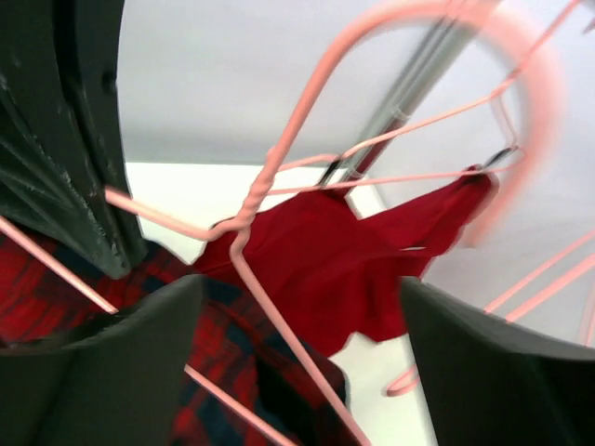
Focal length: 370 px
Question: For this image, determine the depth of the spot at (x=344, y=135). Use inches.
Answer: About 34.3 inches.

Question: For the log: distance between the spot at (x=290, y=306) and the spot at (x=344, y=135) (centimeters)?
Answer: Approximately 47.6 centimeters.

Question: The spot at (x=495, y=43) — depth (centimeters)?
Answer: The camera is 59.5 centimeters from the spot at (x=495, y=43).

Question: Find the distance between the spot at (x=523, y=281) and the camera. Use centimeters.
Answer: Its depth is about 57.7 centimeters.

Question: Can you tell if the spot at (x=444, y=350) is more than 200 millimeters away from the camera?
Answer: no

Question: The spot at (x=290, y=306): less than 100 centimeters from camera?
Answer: yes

